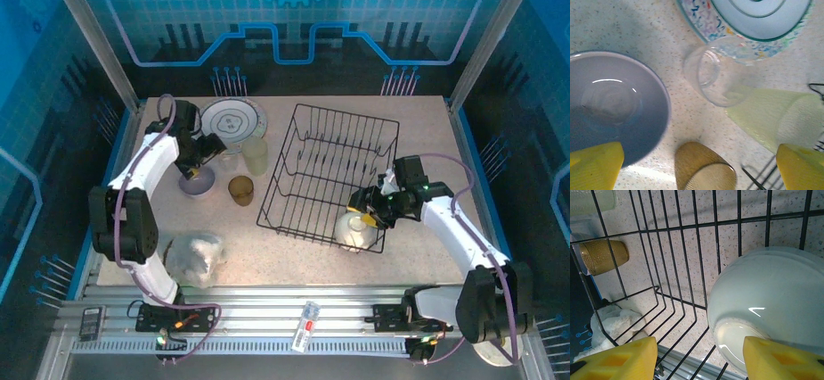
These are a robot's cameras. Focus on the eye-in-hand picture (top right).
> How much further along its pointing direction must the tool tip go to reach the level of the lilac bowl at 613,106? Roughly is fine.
10 cm.
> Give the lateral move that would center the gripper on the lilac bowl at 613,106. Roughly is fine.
I'd say 11 cm left.
